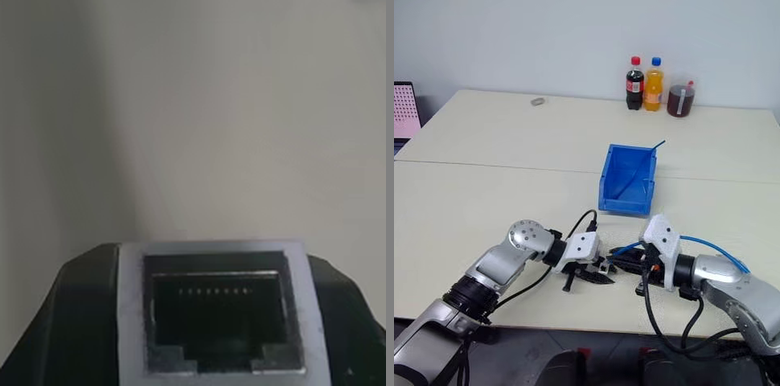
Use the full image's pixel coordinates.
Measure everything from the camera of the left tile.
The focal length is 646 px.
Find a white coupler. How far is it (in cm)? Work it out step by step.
Pixel: (223, 334)
Opposite edges: (119, 361), (326, 357)
Size in pixels = sqrt((326 - 119)^2 + (361 - 357)^2) = 207 px
Real size: about 2.1 cm
Depth = focal length * real size / size in pixels = 646 * 2.1 / 207 = 6.6 cm
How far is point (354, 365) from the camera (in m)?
0.066
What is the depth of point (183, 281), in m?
0.072
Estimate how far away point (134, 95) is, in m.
0.123
